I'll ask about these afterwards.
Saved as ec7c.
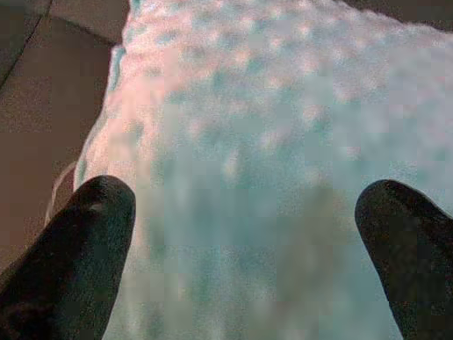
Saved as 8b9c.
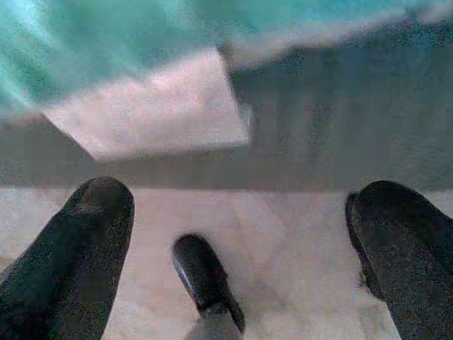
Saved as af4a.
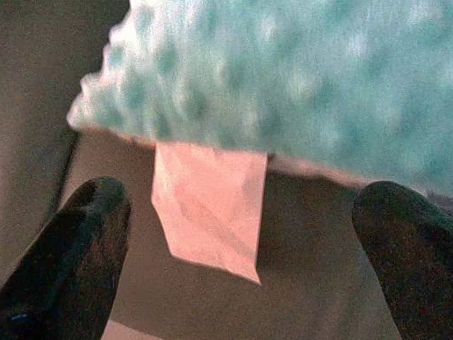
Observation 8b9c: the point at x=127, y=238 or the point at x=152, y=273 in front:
The point at x=127, y=238
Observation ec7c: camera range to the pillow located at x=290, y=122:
14.4 cm
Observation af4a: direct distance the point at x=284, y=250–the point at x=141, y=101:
10.0 cm
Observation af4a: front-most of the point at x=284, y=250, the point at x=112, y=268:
The point at x=112, y=268
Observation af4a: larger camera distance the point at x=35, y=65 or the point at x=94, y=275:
The point at x=35, y=65
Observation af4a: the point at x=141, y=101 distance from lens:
14.1 cm
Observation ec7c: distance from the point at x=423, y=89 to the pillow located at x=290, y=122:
7.5 cm
